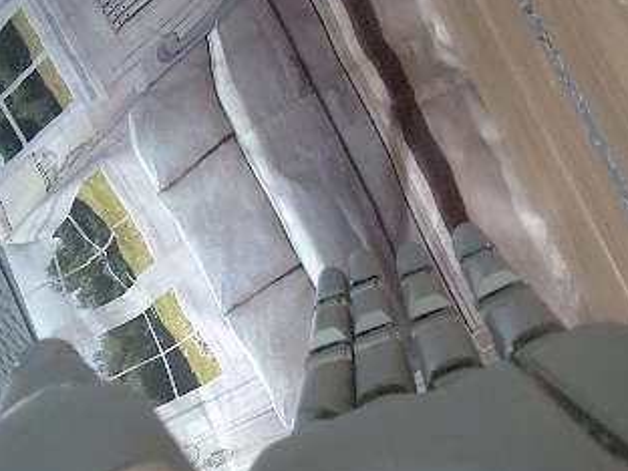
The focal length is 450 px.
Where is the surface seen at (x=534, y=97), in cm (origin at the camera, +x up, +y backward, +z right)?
(11.2, -41.0, 19.9)

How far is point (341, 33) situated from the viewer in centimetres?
63.1

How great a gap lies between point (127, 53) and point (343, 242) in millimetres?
475

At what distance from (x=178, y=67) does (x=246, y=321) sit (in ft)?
1.150

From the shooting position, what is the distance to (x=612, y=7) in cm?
24.2

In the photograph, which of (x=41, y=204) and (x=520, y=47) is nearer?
(x=520, y=47)

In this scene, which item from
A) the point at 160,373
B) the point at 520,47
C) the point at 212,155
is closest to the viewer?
the point at 520,47

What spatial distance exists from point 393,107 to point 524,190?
0.198 m

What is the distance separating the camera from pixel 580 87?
31.5 cm

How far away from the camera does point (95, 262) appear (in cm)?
79.6

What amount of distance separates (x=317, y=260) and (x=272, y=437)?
261mm

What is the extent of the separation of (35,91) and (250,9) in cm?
43.8

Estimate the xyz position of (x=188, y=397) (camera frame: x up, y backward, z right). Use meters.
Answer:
(-0.250, -0.738, -0.207)

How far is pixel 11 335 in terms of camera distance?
1.628 meters

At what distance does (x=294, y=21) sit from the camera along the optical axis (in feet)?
2.089

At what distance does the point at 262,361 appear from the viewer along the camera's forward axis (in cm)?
63.5

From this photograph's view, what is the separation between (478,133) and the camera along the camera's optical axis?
60.1 cm

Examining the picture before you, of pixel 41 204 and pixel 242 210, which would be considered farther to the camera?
pixel 41 204

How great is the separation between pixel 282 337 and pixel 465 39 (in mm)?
413

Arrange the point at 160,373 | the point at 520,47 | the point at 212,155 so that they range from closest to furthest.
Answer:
the point at 520,47
the point at 212,155
the point at 160,373

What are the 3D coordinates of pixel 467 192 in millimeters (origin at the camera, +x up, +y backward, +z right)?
(51, -602, 208)

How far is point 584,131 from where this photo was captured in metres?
0.339

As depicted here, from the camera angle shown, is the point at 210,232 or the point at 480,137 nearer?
the point at 480,137
